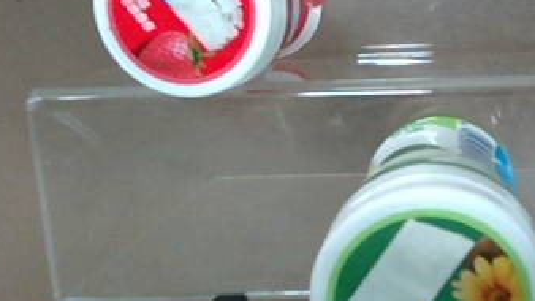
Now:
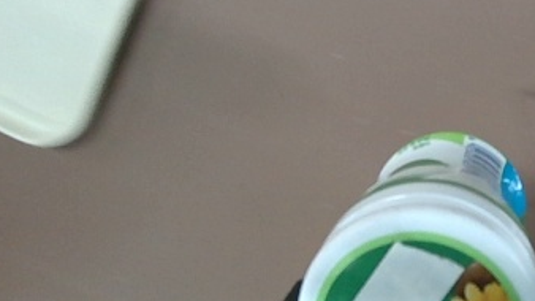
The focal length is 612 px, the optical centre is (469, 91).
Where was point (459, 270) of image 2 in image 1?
moved
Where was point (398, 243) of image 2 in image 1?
moved
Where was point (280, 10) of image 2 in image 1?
out of view
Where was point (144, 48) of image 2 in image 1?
out of view
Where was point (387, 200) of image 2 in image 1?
moved
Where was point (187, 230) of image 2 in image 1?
out of view
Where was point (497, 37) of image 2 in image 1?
out of view
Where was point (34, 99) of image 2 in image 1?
out of view
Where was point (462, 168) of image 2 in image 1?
moved
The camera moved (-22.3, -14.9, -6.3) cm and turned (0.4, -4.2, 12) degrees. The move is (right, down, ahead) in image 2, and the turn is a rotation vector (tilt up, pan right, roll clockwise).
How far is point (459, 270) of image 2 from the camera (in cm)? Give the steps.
Same point in image 1: it moved, so can't triangulate
Depth by eye ≈ 12.7 cm
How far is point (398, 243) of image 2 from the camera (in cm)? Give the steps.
Same point in image 1: it moved, so can't triangulate
Depth by eye ≈ 12.7 cm
